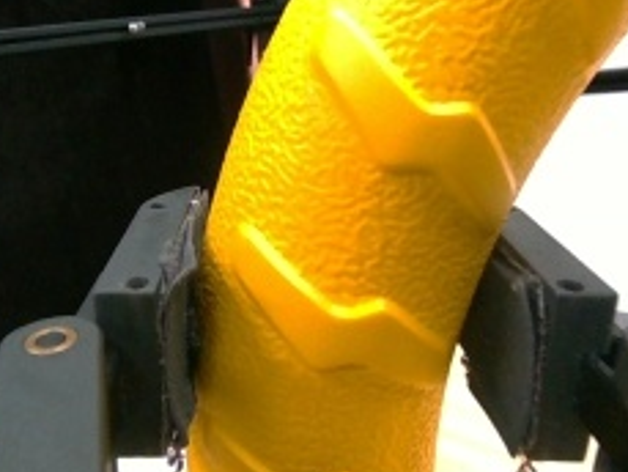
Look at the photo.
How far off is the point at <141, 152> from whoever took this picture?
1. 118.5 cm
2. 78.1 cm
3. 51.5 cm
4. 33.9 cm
1
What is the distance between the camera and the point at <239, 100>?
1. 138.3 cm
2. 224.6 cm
1
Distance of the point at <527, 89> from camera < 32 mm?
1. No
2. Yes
1
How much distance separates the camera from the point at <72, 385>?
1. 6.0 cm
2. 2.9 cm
1
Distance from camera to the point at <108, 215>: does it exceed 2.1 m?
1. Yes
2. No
2
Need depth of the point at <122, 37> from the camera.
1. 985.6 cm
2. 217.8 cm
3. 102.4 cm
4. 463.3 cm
3
